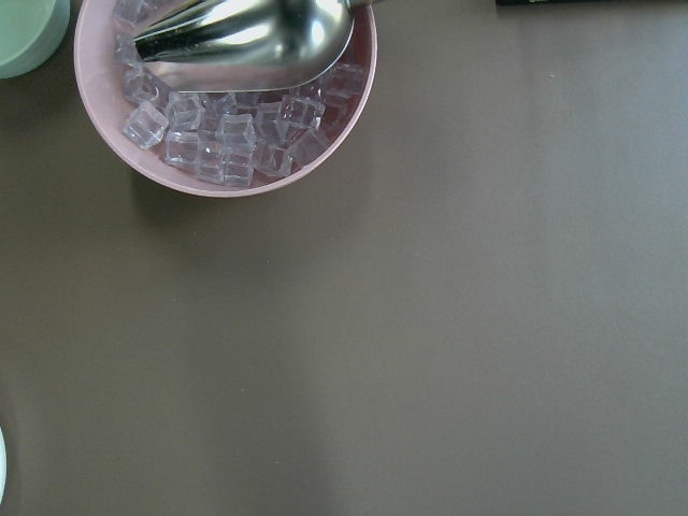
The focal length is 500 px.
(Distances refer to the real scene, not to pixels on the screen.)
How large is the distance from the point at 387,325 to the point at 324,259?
0.245 feet

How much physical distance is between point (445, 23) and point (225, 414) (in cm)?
37.2

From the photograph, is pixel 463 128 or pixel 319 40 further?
pixel 463 128

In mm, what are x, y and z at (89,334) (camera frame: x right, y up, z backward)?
(-211, -65, -409)

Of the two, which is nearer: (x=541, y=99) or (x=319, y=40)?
(x=319, y=40)

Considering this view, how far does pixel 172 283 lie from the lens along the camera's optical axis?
0.410m

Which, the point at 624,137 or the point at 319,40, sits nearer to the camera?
the point at 319,40

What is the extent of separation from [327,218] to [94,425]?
0.836 feet

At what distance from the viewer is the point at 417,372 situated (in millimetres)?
403

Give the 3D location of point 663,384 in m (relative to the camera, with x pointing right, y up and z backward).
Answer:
(0.256, -0.103, -0.399)

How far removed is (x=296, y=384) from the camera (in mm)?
405

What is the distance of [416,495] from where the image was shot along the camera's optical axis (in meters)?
0.399

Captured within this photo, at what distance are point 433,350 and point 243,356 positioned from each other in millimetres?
155

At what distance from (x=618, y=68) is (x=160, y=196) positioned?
39.5 cm

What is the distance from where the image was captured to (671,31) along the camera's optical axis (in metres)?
0.412

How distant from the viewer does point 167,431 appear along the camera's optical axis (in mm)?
404

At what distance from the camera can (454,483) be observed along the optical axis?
398 millimetres

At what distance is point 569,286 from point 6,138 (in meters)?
0.484

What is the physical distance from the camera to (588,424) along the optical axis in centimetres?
39.8

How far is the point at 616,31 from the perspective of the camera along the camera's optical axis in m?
0.413

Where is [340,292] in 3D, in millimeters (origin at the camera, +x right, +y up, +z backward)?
(-4, -30, -408)
